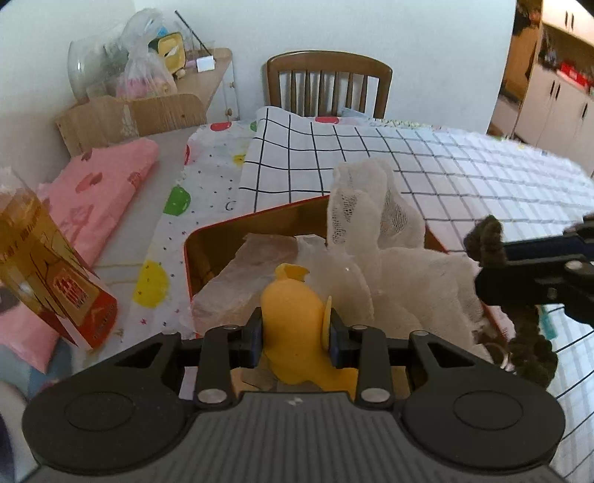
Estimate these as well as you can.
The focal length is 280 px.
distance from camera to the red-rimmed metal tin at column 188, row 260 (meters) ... 0.186
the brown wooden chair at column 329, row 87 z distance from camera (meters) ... 0.955
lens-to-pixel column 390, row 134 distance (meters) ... 0.429
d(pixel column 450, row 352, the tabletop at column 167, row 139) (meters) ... 0.504
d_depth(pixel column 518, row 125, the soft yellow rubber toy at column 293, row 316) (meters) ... 1.733
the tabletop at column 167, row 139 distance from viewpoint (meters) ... 0.432
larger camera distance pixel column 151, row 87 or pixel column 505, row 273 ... pixel column 151, row 87
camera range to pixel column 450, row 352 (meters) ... 0.076
